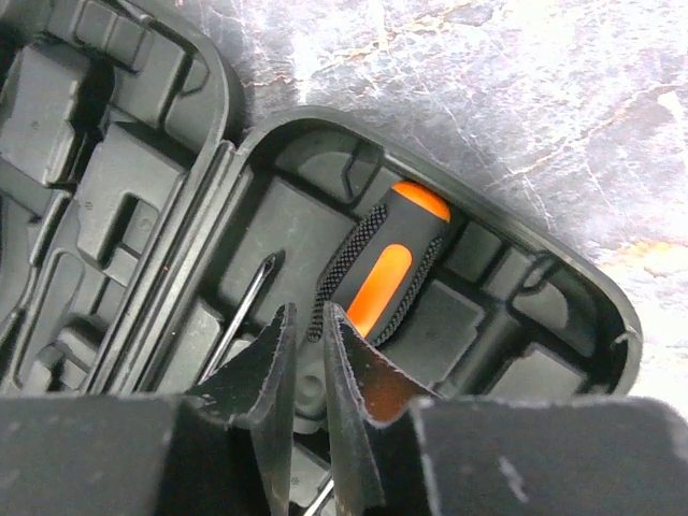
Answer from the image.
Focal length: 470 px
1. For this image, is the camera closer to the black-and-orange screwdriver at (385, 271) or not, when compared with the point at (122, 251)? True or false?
true
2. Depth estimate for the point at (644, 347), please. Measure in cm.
17.2
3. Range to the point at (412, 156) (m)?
0.146
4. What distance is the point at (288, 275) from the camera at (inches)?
7.0
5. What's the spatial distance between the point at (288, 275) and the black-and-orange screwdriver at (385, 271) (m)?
0.043
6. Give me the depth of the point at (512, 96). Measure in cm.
16.7
